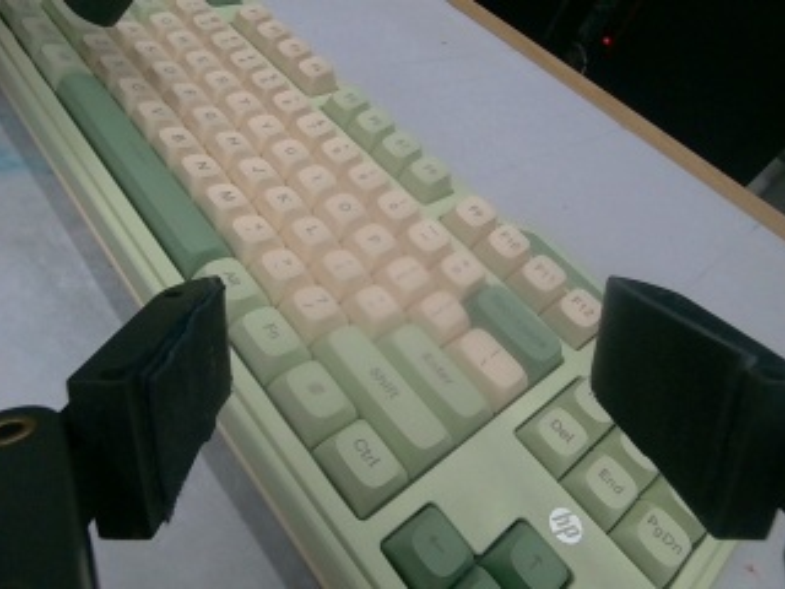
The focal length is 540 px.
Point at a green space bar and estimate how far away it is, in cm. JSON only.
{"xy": [180, 227], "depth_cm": 18.2}
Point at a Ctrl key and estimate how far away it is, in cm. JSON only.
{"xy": [356, 460], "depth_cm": 14.4}
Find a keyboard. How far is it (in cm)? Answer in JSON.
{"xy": [445, 465], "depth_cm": 15.5}
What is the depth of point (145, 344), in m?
0.072
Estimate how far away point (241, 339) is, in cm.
16.3
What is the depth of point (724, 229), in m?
0.351
